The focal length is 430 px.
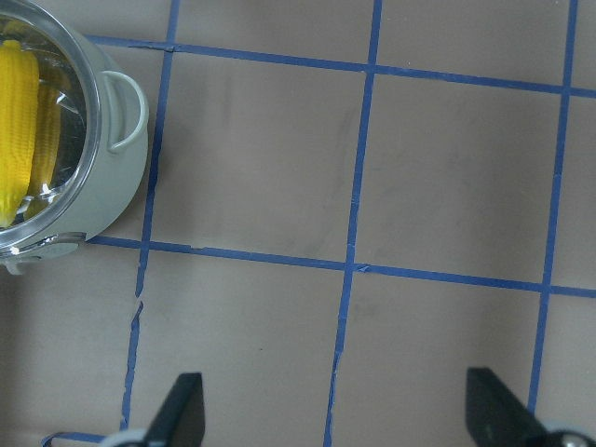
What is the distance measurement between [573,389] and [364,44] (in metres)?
0.481

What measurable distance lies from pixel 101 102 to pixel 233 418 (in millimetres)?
375

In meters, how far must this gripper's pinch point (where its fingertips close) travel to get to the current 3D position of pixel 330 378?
0.374

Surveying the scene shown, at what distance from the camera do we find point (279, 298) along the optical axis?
0.513m

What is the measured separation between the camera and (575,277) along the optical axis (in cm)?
51.3

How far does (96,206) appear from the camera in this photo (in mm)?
418

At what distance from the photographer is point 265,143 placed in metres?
0.512

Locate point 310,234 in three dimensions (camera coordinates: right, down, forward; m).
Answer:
(0.013, 0.011, 0.513)

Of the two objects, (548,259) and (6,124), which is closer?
(6,124)

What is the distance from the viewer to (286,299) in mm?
513

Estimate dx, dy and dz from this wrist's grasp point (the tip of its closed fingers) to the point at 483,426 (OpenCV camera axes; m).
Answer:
(0.044, 0.004, -0.028)

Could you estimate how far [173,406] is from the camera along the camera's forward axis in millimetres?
123

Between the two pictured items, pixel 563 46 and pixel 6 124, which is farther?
pixel 563 46

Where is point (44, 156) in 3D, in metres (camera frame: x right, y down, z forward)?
(-0.273, -0.073, 0.462)

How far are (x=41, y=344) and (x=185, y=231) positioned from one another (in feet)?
0.716

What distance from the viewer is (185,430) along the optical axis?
0.125m

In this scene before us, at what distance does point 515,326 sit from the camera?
0.513 m

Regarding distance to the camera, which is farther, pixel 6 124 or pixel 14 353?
pixel 14 353

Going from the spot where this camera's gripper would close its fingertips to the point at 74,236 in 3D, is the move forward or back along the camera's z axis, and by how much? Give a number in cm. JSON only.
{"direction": "forward", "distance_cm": 27.0}

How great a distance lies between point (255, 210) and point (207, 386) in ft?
0.711

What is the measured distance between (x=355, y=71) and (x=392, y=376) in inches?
14.37

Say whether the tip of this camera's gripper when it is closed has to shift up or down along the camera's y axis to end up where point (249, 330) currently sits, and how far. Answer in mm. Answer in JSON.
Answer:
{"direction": "down", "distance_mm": 67}

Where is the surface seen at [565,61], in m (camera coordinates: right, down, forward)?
(0.318, -0.195, 0.513)

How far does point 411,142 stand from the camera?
51.3 centimetres

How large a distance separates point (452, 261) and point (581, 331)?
6.97 inches
